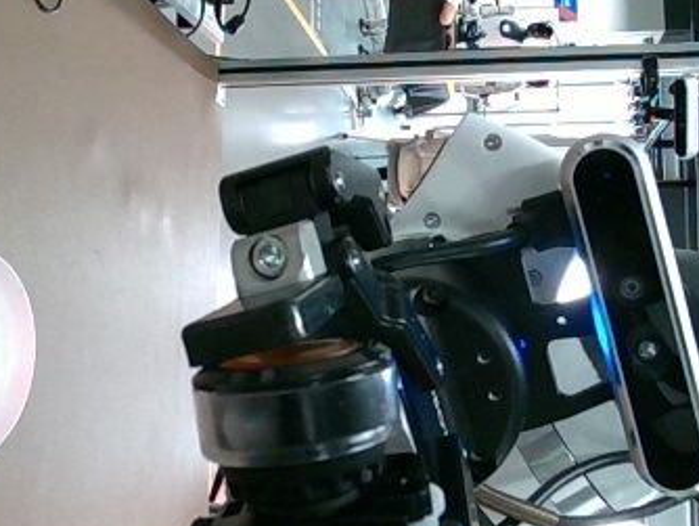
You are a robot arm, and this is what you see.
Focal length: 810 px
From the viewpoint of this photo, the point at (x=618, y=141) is 22.5 centimeters away.
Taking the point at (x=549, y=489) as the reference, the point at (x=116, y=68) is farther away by 70.4 centimeters.
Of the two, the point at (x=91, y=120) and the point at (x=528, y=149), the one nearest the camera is the point at (x=528, y=149).
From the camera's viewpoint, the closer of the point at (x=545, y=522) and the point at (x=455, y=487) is the point at (x=455, y=487).
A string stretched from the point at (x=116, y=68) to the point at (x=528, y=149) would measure 82.5 centimeters.
